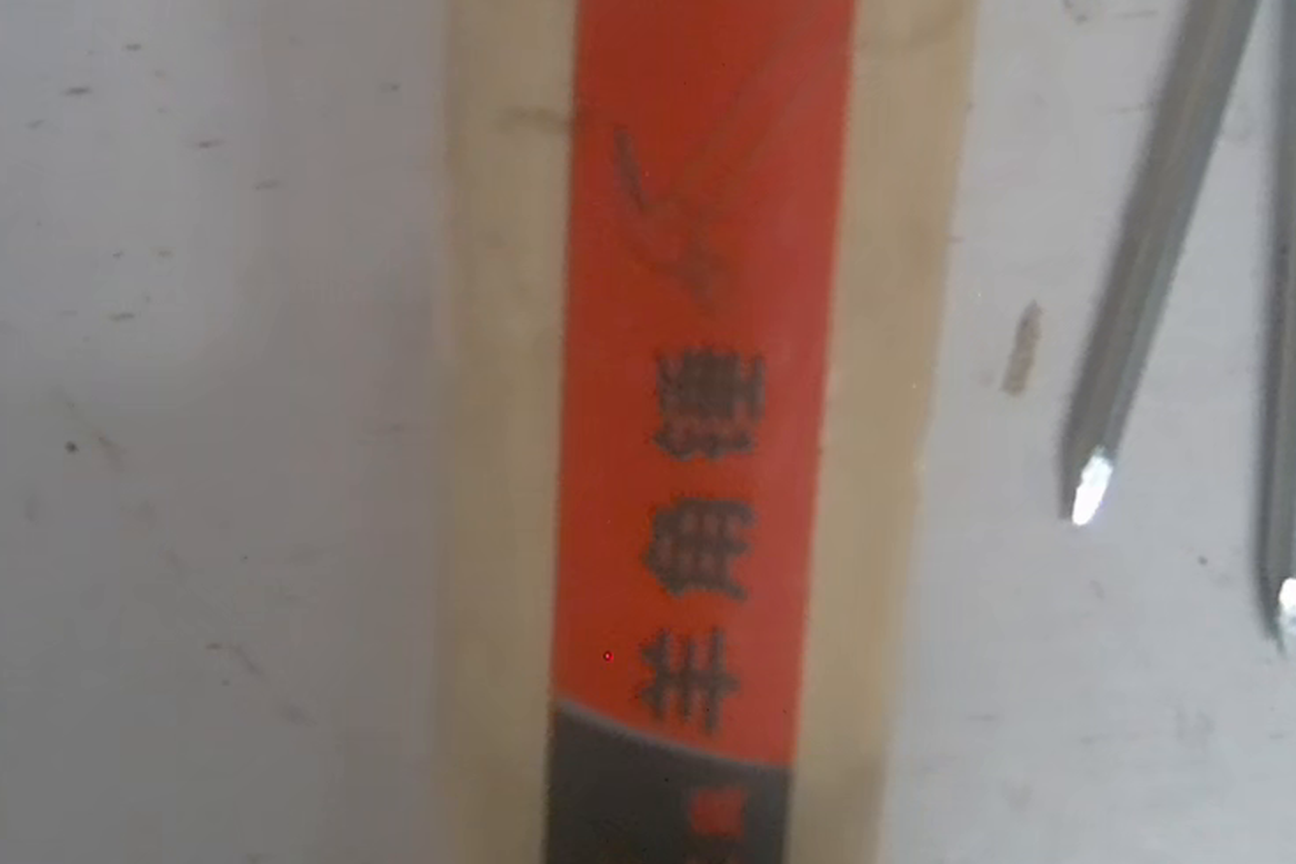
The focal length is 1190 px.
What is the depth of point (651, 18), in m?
0.065
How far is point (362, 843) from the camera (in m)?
0.111
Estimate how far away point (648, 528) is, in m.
0.069
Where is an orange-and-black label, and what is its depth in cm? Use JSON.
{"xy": [715, 53], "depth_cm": 6.5}
